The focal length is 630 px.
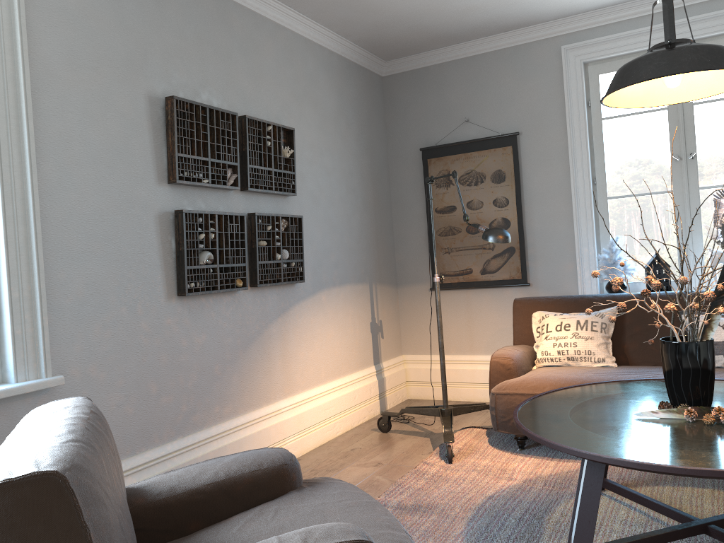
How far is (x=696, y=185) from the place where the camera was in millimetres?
4137

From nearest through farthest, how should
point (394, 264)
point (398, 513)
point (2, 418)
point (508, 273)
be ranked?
point (2, 418) < point (398, 513) < point (508, 273) < point (394, 264)

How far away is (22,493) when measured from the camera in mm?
1094

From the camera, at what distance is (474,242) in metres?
4.80

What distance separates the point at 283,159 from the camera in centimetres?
375

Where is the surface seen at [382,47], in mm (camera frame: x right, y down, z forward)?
(151, -1655, 4707)

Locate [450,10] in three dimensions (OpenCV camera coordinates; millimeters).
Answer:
(577, -1685, 4108)

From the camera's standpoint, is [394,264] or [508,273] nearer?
[508,273]

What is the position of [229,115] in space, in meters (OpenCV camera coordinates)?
(-0.70, -0.81, 3.33)

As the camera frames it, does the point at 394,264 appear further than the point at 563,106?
Yes

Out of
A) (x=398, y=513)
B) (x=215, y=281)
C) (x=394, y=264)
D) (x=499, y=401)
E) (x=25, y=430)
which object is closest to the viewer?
(x=25, y=430)

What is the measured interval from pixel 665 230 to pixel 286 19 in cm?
286

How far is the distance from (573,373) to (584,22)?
2.51 m

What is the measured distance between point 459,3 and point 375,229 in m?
1.73

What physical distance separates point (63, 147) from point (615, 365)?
3.03 meters

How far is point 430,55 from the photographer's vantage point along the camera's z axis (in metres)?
4.90

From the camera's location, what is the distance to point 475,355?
4862 millimetres

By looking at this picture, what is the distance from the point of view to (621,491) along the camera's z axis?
8.75ft

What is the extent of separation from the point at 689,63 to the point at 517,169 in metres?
2.56

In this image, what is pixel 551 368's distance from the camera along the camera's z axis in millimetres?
3626

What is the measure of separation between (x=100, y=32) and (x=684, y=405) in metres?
2.78

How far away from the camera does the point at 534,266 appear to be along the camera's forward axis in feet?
15.2

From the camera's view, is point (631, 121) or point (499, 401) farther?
point (631, 121)
